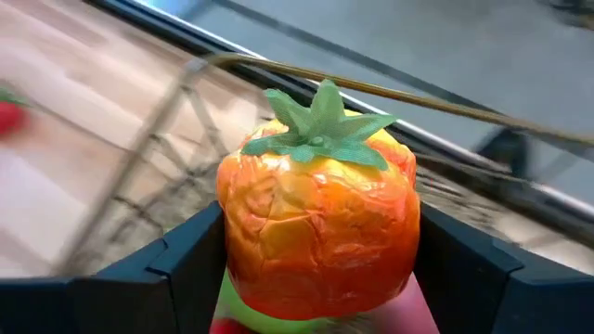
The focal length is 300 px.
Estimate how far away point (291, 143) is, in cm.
9.1
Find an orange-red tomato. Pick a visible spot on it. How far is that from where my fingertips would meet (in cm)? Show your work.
Where the fingertips would meet: pixel (326, 218), depth ≈ 10.9 cm
Orange-red tomato: pixel (322, 214), depth ≈ 7.7 cm
Ahead = object depth - fingertip depth = 7.7 - 10.9 = -3.2 cm
Right of the fingertips ≈ -0.4 cm
Down from the fingertips ≈ -0.6 cm
Distance = √(ahead² + right² + down²) = √((-3.2)² + (-0.4)² + (-0.6)²) = 3.3 cm
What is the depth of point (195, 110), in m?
0.292
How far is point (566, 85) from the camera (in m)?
1.542
